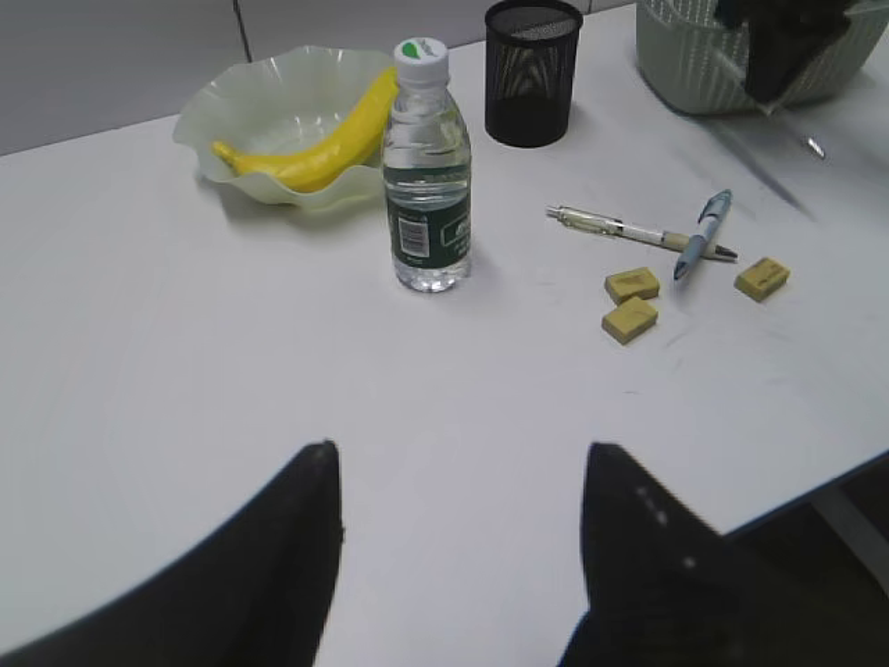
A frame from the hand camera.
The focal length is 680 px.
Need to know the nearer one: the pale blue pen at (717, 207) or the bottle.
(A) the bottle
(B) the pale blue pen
(A)
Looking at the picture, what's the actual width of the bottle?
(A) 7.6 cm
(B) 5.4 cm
(B)
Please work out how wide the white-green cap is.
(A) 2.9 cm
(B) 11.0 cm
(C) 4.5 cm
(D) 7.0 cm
(A)
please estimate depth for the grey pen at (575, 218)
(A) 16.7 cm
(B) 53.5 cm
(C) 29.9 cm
(B)
